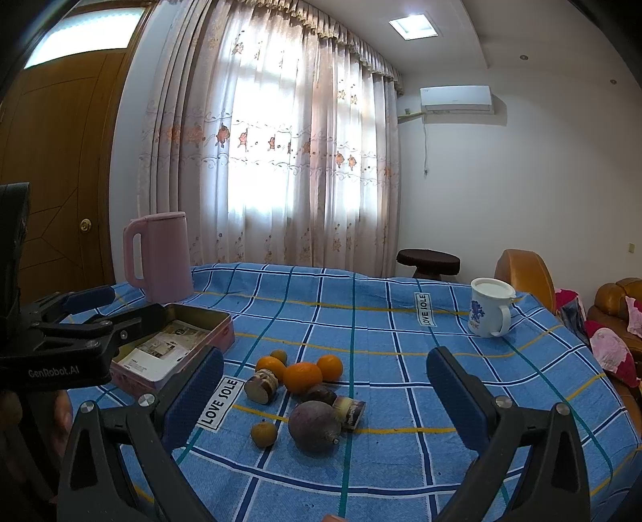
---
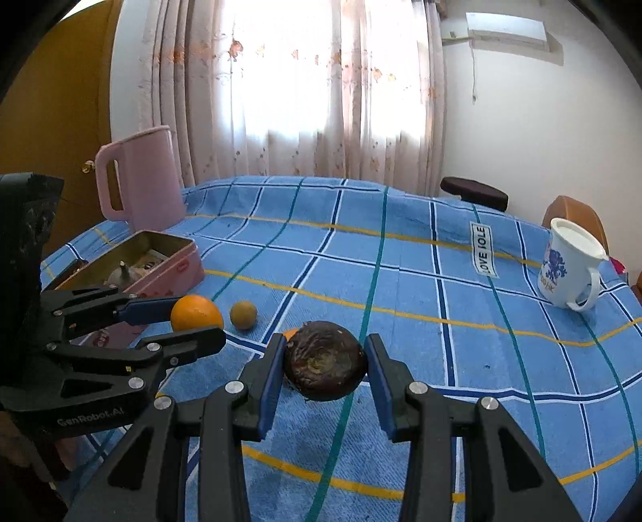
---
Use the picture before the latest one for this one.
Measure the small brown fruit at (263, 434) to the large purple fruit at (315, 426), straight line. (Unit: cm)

5.4

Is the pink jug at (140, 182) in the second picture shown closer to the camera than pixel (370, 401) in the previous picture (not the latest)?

no

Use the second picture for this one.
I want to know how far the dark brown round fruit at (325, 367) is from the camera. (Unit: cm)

10.0

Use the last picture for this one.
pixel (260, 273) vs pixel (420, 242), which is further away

pixel (420, 242)

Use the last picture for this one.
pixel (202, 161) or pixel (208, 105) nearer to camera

pixel (208, 105)

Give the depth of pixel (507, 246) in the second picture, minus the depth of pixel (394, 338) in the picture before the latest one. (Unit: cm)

-11.8

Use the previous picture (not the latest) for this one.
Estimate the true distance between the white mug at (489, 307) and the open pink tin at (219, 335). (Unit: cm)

46.9

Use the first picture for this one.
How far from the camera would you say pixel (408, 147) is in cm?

236.9

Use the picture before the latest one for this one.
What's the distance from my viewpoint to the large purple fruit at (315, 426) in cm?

18.5

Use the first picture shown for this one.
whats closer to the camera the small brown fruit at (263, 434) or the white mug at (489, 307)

small brown fruit

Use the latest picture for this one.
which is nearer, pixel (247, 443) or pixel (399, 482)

pixel (399, 482)

